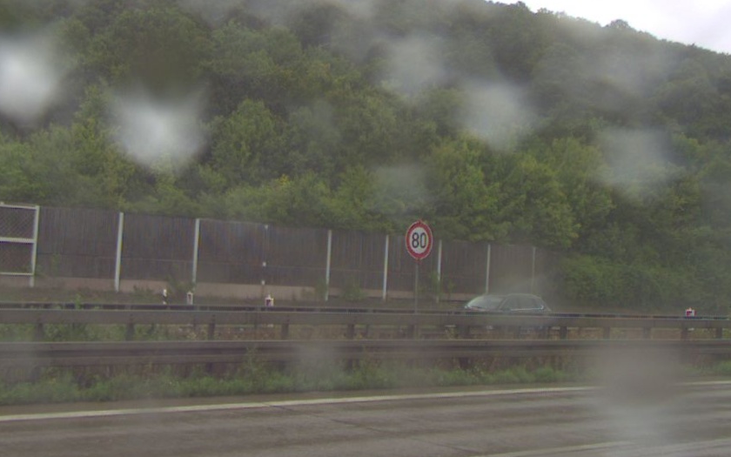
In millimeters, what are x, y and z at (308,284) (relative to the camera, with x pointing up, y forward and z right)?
(-2762, 44469, -2951)

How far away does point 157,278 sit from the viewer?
38.8m

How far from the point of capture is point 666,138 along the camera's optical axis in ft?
264

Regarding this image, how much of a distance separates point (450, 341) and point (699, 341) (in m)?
7.61

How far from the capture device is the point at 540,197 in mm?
59219

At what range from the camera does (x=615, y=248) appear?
63.1 meters

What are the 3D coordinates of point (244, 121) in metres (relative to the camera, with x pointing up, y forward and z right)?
(6.51, 53.88, -7.54)

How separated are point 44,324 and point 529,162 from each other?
50.0 meters

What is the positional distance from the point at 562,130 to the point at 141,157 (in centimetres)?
4151

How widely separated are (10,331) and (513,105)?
71645 millimetres

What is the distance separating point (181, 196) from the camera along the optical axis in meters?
39.8

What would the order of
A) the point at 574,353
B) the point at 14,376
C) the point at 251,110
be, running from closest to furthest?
the point at 14,376
the point at 574,353
the point at 251,110

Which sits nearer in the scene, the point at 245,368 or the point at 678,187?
the point at 245,368

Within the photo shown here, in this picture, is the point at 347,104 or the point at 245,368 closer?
the point at 245,368

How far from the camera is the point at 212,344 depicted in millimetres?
12066

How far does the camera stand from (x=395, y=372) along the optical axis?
13.9 meters

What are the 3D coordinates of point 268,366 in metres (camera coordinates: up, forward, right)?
(-1.97, 12.60, -1.42)

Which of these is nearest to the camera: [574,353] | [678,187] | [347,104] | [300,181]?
[574,353]

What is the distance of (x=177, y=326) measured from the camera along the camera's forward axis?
1259cm

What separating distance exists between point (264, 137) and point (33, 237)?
777 inches

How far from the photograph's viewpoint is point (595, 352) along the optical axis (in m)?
18.8

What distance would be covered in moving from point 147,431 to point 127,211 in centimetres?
2822
